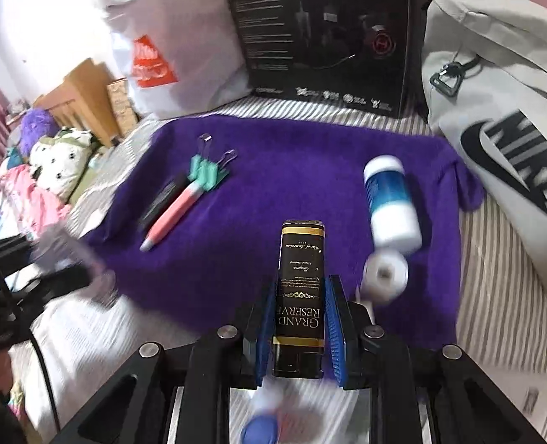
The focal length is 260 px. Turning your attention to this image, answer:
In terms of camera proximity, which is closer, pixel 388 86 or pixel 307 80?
pixel 388 86

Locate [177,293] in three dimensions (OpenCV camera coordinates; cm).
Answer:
(-8.6, 6.3, 21.1)

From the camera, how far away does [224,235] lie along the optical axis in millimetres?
230

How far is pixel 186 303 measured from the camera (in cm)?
20.5

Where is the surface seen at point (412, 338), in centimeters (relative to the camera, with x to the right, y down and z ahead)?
(9.3, 8.2, 14.5)

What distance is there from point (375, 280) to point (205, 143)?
0.791 ft

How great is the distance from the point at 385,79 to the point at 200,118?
22.1 centimetres

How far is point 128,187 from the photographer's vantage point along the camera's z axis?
26.2 cm

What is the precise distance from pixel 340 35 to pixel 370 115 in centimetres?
10.9

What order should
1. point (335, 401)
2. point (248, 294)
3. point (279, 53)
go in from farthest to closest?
1. point (279, 53)
2. point (248, 294)
3. point (335, 401)

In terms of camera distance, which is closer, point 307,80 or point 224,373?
point 224,373

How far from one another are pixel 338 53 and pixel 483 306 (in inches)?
11.26

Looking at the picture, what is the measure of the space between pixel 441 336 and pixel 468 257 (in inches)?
3.56

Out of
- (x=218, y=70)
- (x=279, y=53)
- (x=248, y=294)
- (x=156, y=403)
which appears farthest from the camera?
(x=218, y=70)

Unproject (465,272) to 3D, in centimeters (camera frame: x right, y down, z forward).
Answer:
(15.4, 4.3, 16.4)

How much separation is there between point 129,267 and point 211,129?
17.9cm

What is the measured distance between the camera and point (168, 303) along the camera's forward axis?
20.8 centimetres

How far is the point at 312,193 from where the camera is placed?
23.1 cm

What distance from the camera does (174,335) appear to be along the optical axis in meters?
0.20

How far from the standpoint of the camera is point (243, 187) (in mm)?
254

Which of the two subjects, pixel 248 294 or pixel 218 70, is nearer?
pixel 248 294

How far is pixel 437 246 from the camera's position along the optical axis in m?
0.16

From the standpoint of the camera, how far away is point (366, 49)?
0.698 ft
